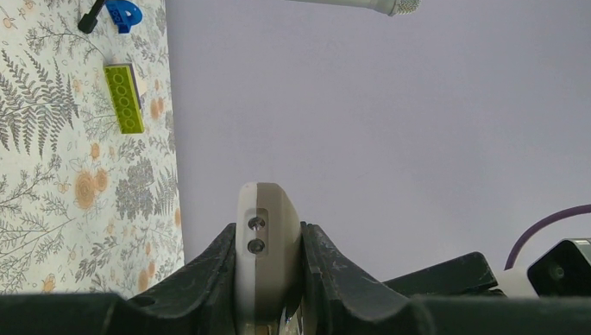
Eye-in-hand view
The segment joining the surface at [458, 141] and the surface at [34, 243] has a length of 78.4 cm.
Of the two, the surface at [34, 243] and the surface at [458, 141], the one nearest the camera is the surface at [34, 243].
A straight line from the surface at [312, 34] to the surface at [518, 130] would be 48.9 cm long.
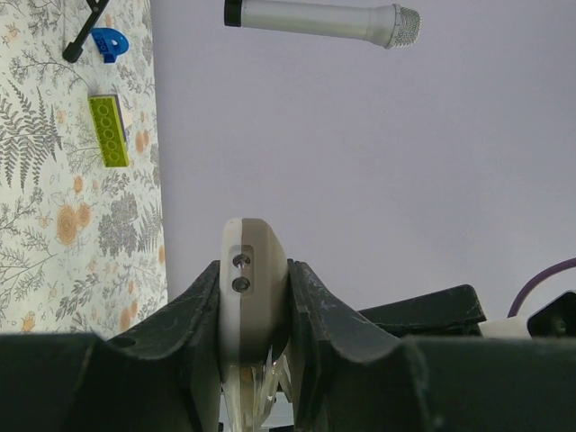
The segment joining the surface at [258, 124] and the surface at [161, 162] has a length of 22.1 cm.
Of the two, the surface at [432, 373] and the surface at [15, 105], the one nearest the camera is the surface at [432, 373].
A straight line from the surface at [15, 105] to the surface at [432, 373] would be 42.4 cm long.
